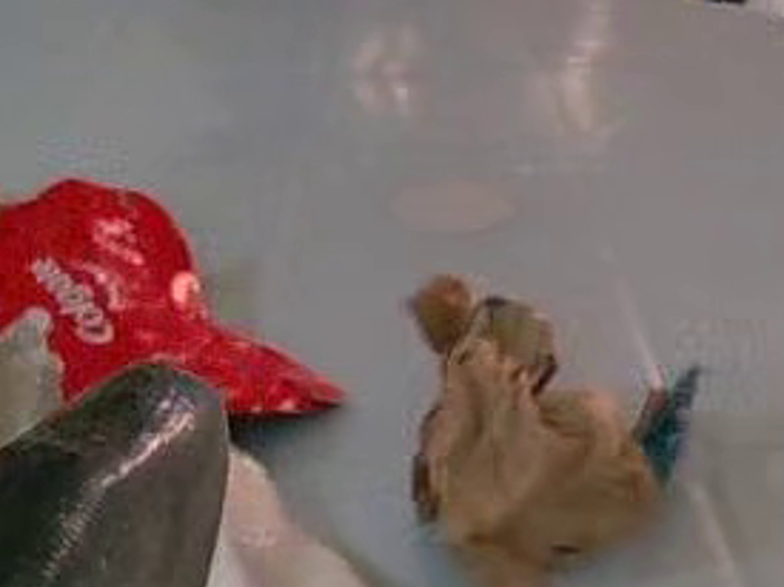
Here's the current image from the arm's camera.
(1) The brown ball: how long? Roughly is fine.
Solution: 0.07 m.
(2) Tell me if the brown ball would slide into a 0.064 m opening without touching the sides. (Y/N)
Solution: Y.
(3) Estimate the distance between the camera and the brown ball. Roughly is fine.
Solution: 0.25 m.
